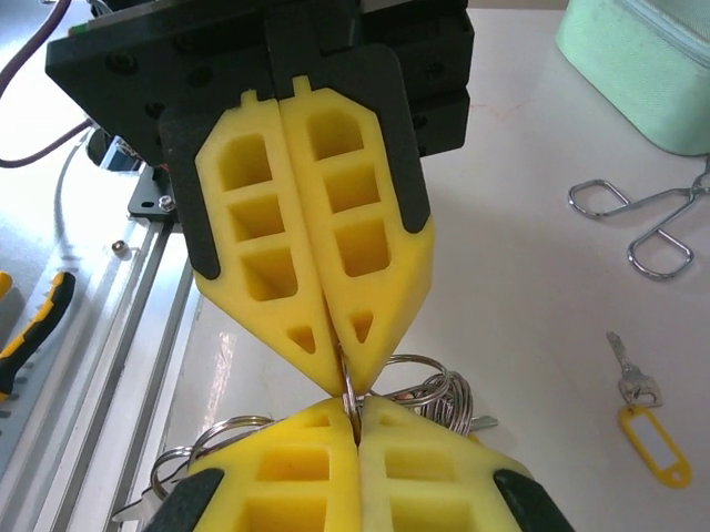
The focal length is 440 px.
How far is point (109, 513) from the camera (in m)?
0.245
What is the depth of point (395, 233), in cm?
8.9
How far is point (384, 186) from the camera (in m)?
0.089
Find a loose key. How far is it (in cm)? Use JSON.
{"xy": [631, 380], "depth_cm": 28.3}
